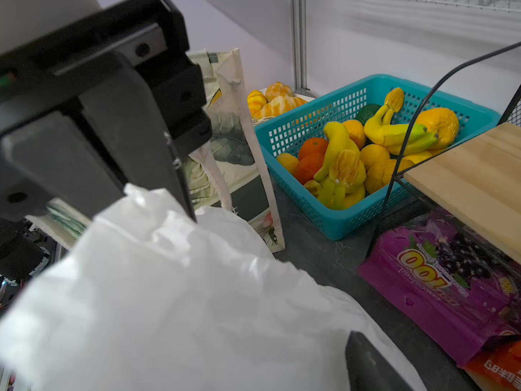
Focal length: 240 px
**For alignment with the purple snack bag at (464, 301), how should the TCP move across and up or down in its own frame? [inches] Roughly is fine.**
8 in right; 4 in down

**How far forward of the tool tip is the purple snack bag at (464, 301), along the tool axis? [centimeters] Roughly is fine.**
12 cm

